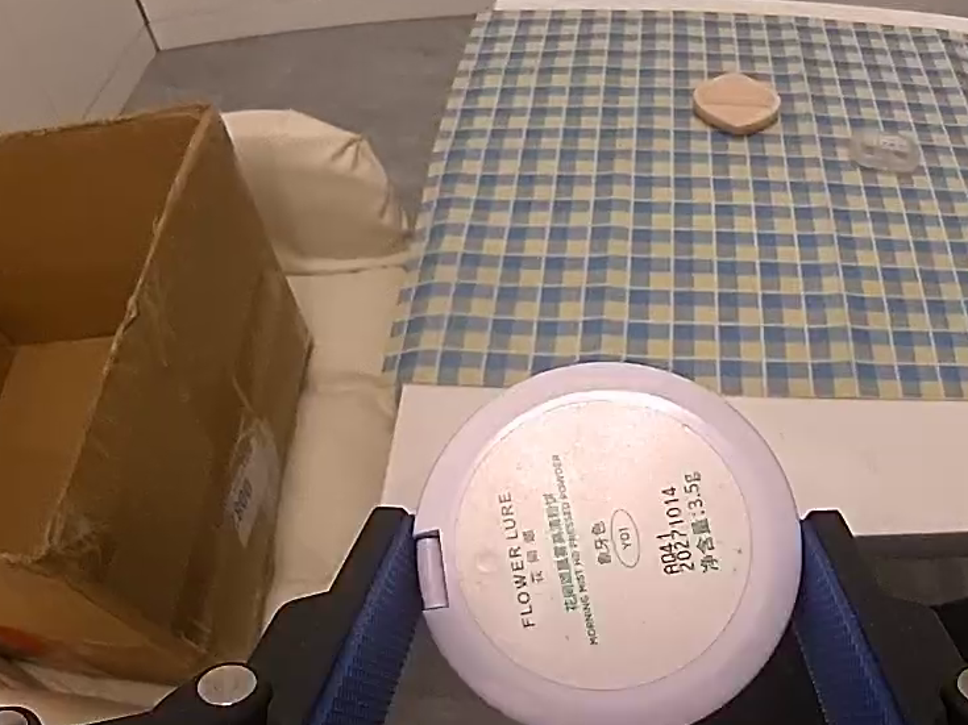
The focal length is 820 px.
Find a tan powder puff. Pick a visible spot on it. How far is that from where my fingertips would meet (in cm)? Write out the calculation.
Where the fingertips would meet: pixel (598, 539), depth: about 13.1 cm
Tan powder puff: pixel (735, 103), depth: about 63.1 cm
Ahead = object depth - fingertip depth = 63.1 - 13.1 = 50.0 cm
Right of the fingertips: about 10.9 cm
Down from the fingertips: about -21.5 cm
Straight-line distance = sqrt(ahead^2 + right^2 + down^2) = sqrt(50.0^2 + 10.9^2 + (-21.5)^2) = 55.5 cm
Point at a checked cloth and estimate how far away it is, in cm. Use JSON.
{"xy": [779, 238], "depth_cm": 56.8}
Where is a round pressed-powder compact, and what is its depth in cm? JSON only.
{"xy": [617, 550], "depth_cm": 10.9}
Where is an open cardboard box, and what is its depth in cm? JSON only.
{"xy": [15, 383], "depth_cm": 55.0}
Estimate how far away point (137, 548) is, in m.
0.312
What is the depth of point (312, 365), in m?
0.574
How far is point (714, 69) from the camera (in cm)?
68.4
